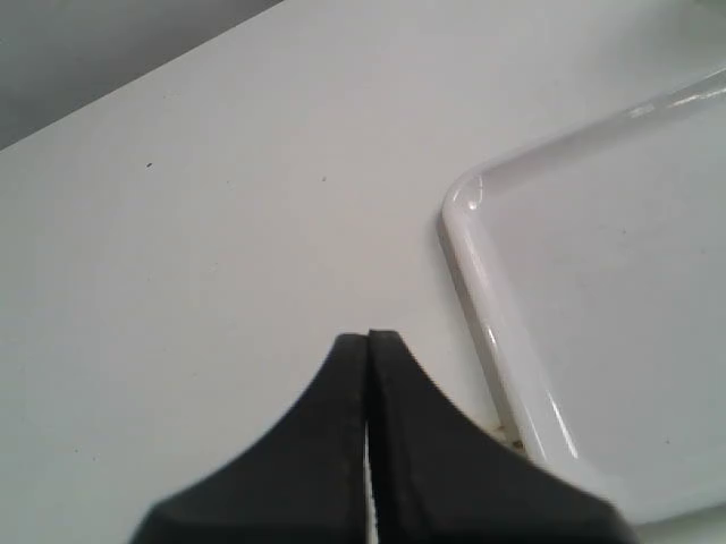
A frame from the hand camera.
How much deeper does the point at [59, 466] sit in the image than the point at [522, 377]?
9.9 cm.
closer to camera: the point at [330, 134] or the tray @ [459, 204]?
The tray @ [459, 204].
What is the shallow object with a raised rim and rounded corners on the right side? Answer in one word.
Tray
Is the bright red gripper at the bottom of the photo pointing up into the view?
Yes, but it's black, not red.
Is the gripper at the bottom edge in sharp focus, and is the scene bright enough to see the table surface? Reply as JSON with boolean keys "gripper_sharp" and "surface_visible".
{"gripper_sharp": false, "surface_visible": true}
